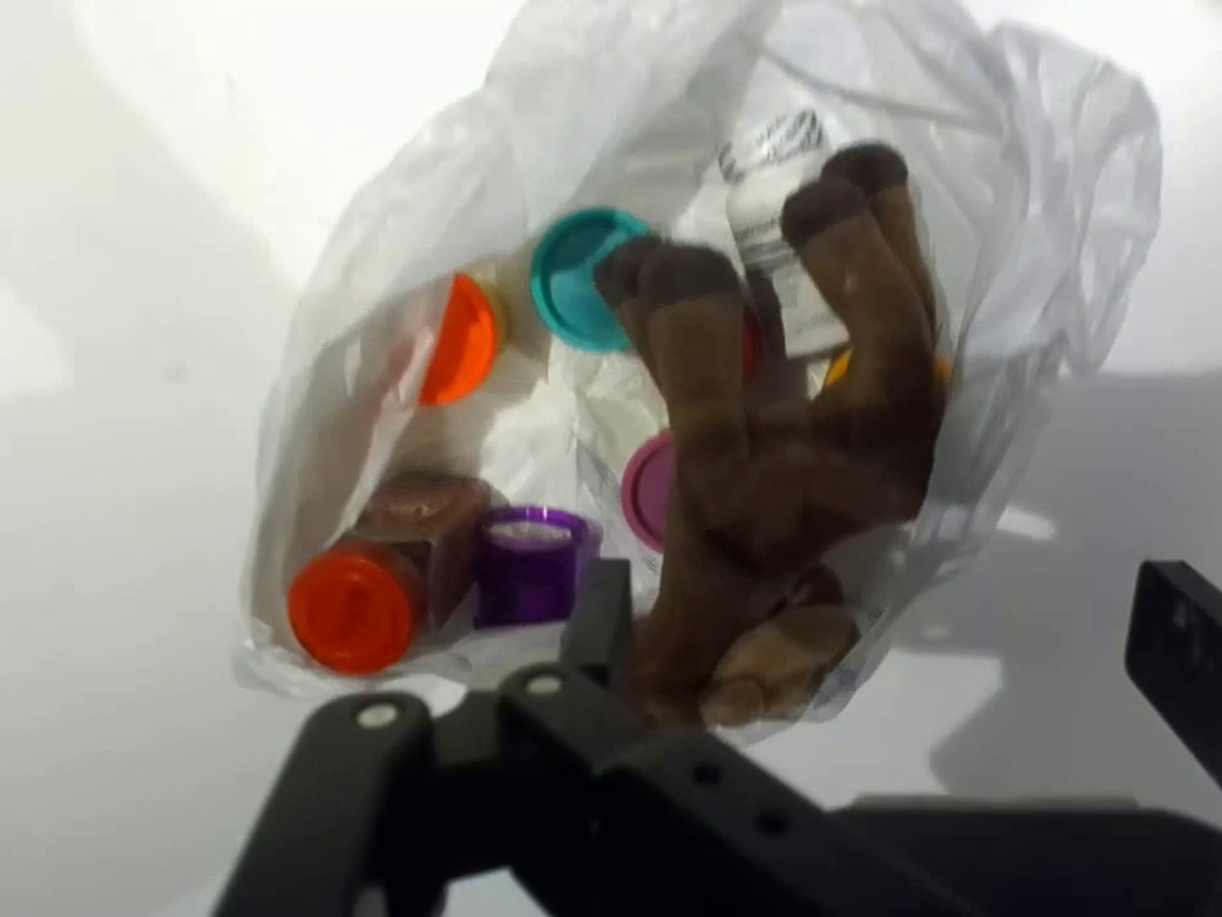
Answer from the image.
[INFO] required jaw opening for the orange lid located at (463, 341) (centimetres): 2.3
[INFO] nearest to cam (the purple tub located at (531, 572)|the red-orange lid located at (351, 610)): red-orange lid
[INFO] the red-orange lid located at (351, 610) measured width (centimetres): 4.5
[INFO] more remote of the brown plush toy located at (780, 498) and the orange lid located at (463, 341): orange lid
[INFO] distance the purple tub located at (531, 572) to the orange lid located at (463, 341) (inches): 3.9
